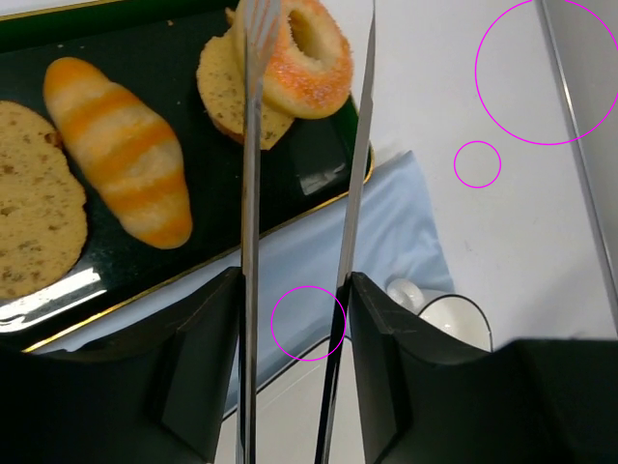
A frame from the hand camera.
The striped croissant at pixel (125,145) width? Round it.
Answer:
6 cm
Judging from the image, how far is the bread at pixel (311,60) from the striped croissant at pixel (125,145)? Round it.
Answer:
14 cm
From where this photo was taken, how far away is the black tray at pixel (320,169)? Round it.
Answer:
33 cm
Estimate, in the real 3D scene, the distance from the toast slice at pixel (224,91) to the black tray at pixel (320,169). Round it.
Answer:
10 cm
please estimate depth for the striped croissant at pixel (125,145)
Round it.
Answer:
23 cm
